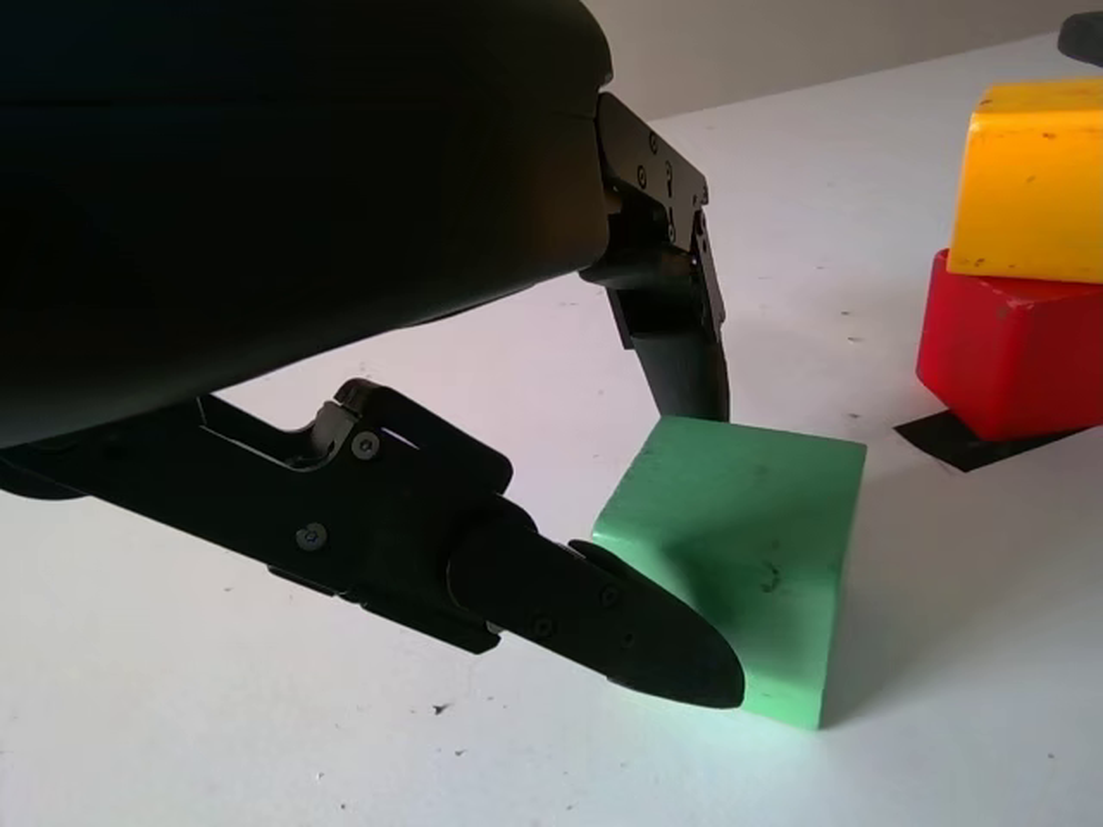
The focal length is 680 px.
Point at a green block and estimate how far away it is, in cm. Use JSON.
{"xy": [733, 516], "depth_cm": 14.1}
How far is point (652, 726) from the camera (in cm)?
16.0
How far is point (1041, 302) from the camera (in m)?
0.191
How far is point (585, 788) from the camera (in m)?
0.151
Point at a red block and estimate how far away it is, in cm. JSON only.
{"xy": [1012, 345], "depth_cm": 20.0}
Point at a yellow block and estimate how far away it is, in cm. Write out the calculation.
Location: (1031, 173)
Edge pixels: (1026, 83), (1026, 276)
Size in the image = 276 − 83 = 193 px
Physical size ≈ 5.6 cm
Depth = focal length × physical size ÷ size in the image = 680 × 5.6 ÷ 193 = 19.7 cm
